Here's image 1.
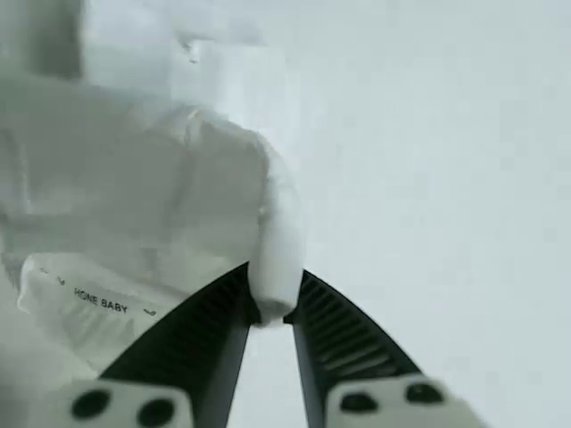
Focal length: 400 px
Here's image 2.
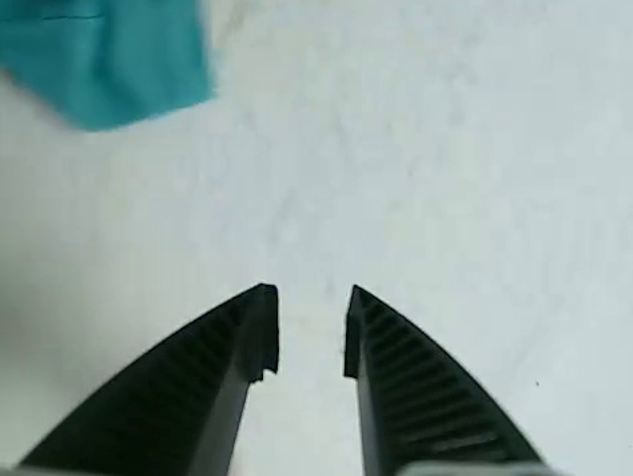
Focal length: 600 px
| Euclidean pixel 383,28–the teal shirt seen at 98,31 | 4.4 inches |
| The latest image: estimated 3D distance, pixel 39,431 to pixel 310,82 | 7.6 inches |
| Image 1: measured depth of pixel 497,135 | 11.9 inches |
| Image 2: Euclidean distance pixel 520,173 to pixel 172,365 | 7.6 inches |
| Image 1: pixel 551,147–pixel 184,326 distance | 13.2 inches |
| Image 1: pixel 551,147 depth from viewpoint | 12.5 inches |
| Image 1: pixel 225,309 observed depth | 3.3 inches |
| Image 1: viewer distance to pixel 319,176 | 10.6 inches |
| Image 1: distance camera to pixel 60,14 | 8.9 inches |
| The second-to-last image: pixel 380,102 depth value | 10.9 inches |
